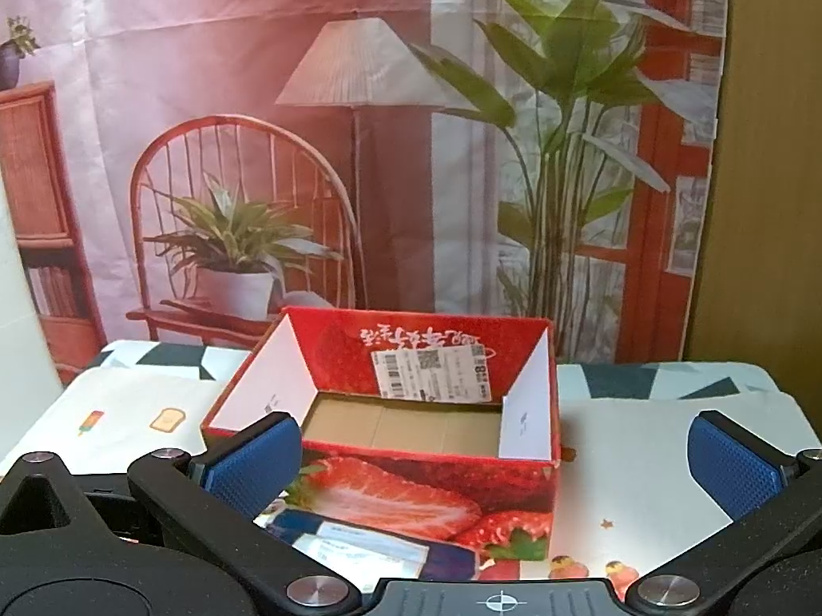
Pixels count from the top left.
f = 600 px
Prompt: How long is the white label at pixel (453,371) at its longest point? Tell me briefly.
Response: Probably 5.1 inches.

